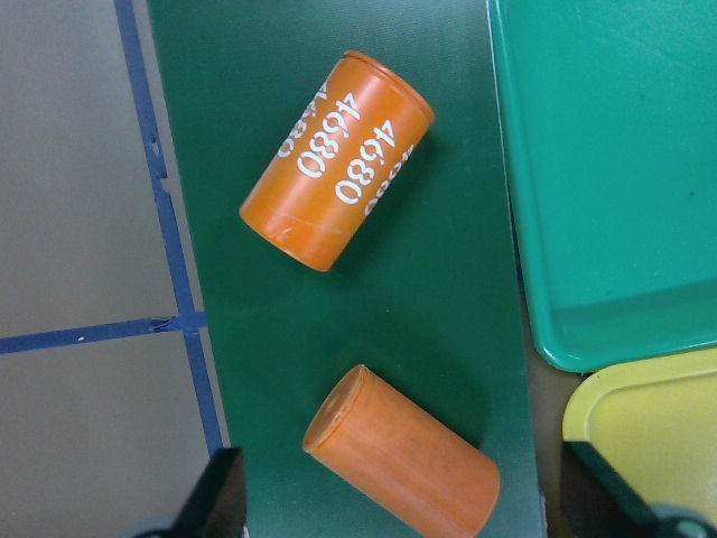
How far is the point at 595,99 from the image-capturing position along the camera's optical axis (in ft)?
0.98

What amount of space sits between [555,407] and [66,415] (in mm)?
308

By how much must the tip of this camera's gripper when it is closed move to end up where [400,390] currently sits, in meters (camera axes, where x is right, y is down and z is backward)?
(0.008, 0.001, -0.093)

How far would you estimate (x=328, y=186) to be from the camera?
0.20 meters

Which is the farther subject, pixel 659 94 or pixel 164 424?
pixel 164 424

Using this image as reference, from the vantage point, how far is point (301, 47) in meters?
0.23

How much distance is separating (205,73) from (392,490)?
198 millimetres

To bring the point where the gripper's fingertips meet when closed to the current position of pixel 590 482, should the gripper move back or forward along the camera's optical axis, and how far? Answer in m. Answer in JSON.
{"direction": "back", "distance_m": 0.035}

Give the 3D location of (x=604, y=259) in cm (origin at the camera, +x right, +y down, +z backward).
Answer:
(14.6, -0.6, -31.3)

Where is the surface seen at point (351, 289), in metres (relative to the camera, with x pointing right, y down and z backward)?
(-0.005, 0.010, -0.245)

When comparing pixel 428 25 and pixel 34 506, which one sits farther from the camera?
pixel 34 506

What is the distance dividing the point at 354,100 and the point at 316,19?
0.199 feet

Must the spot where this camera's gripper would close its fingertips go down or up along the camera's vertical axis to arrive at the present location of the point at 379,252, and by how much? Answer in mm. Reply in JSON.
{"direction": "up", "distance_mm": 65}

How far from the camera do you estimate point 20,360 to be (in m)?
0.32

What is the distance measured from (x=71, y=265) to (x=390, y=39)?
9.02 inches

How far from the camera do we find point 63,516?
0.34m

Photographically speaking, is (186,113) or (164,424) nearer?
(186,113)

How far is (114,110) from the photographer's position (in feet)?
0.99

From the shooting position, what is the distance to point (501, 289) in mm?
245

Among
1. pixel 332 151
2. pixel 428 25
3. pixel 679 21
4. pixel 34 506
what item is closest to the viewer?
pixel 332 151

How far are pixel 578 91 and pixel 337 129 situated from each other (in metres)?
0.18

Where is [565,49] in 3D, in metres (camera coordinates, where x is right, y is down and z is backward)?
(0.116, -0.124, -0.295)

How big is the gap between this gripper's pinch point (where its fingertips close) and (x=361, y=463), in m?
0.06

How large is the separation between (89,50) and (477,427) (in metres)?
0.30

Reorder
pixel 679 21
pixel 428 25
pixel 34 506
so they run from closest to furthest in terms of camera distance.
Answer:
pixel 428 25
pixel 679 21
pixel 34 506

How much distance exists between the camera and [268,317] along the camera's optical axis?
247mm

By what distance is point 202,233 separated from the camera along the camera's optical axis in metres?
0.24
